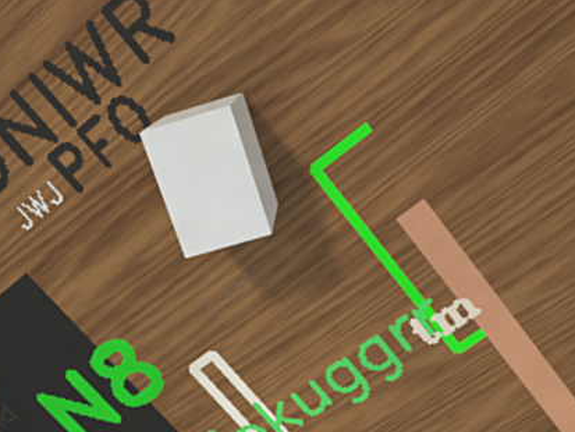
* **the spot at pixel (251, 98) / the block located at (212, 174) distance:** 4.1 centimeters.
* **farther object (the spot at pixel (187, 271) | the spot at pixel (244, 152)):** The spot at pixel (187, 271).
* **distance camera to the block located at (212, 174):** 20.8 centimeters.
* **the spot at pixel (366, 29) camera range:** 23.0 centimeters.
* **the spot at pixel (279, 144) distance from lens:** 24.0 centimeters.
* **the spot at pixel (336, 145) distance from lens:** 24.0 centimeters.
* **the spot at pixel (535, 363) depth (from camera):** 25.8 centimeters.
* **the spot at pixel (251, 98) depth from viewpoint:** 23.7 centimeters.
